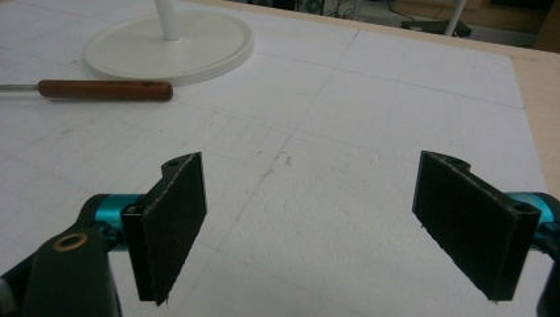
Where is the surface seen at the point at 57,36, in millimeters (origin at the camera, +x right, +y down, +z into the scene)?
(-313, -172, 401)

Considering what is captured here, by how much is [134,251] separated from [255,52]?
0.340 meters

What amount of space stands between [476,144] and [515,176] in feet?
0.126

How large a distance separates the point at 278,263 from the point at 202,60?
0.250m

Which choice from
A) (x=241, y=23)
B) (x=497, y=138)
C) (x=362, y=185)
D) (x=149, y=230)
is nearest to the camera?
(x=149, y=230)

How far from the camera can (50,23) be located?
43.6 cm

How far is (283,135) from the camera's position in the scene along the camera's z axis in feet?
0.823

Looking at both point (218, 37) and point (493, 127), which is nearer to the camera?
point (493, 127)

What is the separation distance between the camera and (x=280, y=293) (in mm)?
157

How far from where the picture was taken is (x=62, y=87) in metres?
0.274

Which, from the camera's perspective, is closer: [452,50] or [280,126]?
[280,126]

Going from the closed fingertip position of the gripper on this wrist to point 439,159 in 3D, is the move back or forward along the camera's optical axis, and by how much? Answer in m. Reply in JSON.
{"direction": "back", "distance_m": 0.024}

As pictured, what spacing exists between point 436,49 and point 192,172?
0.396 metres

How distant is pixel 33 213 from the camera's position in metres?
0.192

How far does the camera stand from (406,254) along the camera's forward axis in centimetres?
17.3

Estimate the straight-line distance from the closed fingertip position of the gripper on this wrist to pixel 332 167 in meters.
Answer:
0.117

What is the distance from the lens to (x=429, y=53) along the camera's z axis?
1.203ft

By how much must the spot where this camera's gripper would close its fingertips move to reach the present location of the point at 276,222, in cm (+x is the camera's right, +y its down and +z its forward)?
(-1.1, 3.6, 7.6)

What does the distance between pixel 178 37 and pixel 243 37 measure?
83mm

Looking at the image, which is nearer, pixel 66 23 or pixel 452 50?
pixel 452 50

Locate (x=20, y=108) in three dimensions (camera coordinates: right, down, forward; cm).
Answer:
(-25.2, -4.8, 27.7)

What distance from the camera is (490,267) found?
0.070 metres

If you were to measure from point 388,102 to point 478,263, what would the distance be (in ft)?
0.778

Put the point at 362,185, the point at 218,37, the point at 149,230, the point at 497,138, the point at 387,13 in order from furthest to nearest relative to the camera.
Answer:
the point at 387,13
the point at 218,37
the point at 497,138
the point at 362,185
the point at 149,230

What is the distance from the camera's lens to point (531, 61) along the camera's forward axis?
14.34 inches

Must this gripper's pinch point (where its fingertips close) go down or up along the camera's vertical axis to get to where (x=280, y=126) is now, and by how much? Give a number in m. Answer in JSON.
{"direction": "up", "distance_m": 0.035}

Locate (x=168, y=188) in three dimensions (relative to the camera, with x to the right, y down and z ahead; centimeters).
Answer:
(-2.9, 0.8, 7.4)
